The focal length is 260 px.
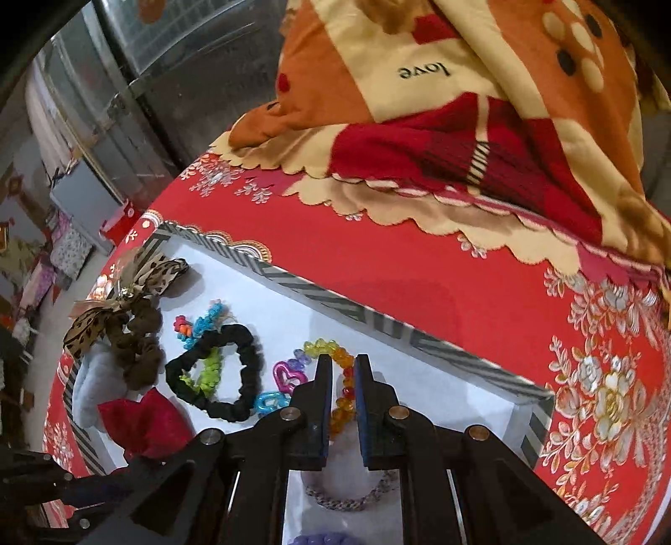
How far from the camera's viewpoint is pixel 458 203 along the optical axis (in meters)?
0.190

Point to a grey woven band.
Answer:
(347, 499)

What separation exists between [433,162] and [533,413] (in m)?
0.206

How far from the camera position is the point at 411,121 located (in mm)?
216

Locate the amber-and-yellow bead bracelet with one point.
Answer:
(342, 402)

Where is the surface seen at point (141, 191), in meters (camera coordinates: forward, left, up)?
(1.325, 1.393, 0.755)

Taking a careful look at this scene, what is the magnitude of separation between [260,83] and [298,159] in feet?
1.467

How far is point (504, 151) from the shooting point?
0.605 ft

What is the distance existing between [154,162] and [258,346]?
3.843 ft

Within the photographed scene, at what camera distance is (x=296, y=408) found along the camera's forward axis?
82 mm

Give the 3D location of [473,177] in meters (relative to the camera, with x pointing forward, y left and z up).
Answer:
(0.183, -0.116, 0.103)

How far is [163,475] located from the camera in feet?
0.152

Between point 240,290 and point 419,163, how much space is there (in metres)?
0.187

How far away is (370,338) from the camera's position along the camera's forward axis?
15.1 centimetres

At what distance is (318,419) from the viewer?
0.265 ft

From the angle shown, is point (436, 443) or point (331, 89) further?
point (331, 89)

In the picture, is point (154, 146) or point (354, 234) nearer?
point (354, 234)

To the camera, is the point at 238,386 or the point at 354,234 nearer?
the point at 238,386

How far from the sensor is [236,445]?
2.58 inches
